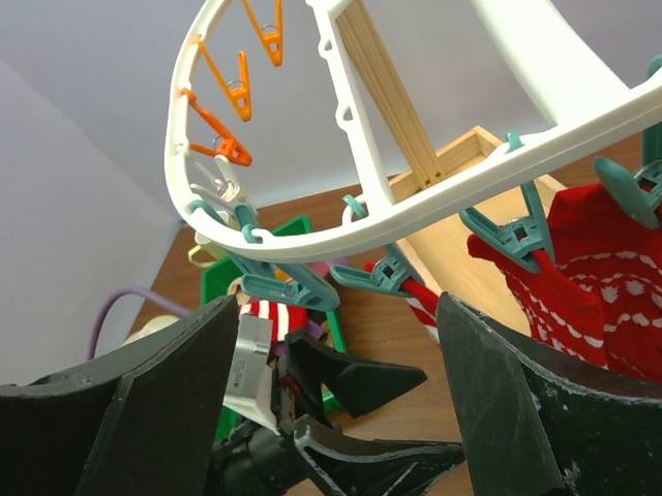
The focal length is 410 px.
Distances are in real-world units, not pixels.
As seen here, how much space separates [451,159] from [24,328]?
85.7 cm

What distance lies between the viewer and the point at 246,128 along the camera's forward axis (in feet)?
2.75

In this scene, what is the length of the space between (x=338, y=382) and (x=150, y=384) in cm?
29.2

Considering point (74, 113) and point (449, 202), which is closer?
point (449, 202)

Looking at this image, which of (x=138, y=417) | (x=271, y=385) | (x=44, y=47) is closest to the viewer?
(x=138, y=417)

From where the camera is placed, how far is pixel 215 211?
245 mm

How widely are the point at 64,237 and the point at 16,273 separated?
12.0cm

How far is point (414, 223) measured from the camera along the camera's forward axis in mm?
160

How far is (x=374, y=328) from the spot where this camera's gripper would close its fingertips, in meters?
0.49

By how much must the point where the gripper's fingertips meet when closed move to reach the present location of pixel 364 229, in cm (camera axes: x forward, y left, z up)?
(1.2, -1.1, 2.8)

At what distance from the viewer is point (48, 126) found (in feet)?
2.80

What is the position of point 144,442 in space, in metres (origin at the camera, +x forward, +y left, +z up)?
(0.079, 0.038, -0.037)

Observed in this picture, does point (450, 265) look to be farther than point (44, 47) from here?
No

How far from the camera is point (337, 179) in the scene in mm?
889

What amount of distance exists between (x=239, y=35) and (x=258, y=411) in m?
0.64

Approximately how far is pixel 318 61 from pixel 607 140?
2.117 ft

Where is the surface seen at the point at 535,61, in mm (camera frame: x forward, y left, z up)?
(163, -79, 78)

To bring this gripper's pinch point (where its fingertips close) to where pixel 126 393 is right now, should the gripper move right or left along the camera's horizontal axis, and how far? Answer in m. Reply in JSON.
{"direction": "left", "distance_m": 0.037}

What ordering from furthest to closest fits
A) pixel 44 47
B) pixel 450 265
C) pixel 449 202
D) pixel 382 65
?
pixel 44 47 > pixel 450 265 > pixel 382 65 > pixel 449 202

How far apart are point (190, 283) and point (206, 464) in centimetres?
85.6

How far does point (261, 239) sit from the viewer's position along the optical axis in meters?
0.20

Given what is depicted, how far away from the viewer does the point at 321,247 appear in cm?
17.1

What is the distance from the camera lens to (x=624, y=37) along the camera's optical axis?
0.58 meters

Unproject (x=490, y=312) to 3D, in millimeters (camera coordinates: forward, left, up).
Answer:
(551, -206, -79)

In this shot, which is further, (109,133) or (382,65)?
(109,133)

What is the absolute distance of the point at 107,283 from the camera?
0.92 m

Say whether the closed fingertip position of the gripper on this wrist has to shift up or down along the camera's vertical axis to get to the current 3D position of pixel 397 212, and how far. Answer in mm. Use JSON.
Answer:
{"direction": "up", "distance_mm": 34}
